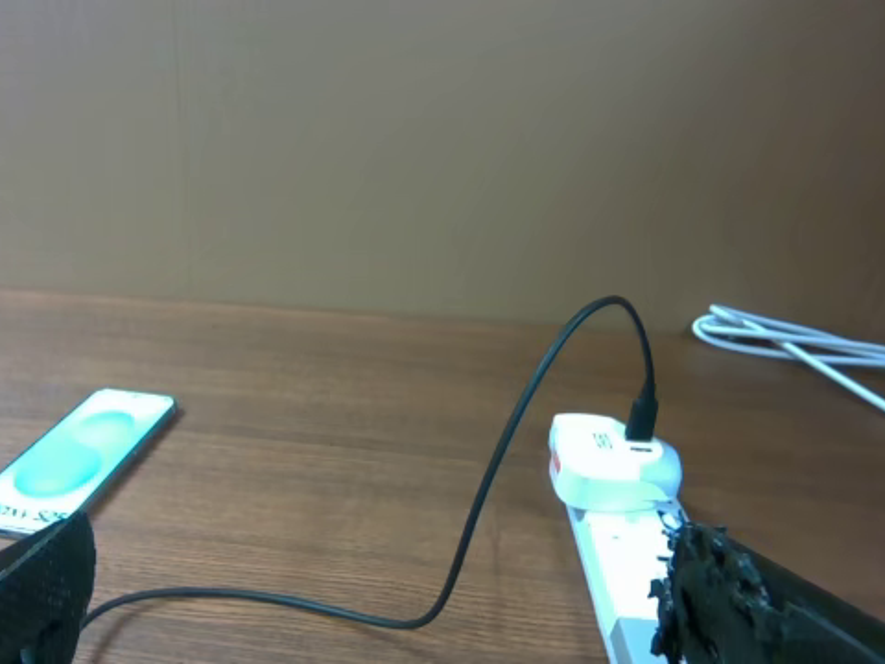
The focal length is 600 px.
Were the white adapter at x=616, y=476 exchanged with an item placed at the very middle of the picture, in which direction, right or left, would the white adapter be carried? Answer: left
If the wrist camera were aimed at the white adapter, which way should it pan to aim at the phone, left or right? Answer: left
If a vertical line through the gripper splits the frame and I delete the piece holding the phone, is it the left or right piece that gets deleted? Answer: left
